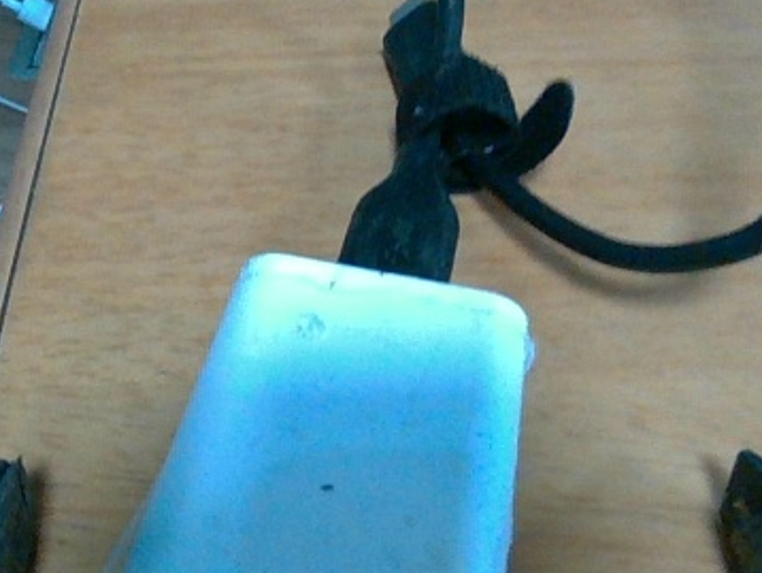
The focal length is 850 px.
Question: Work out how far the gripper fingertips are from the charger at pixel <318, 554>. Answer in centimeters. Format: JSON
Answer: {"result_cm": 1.8}

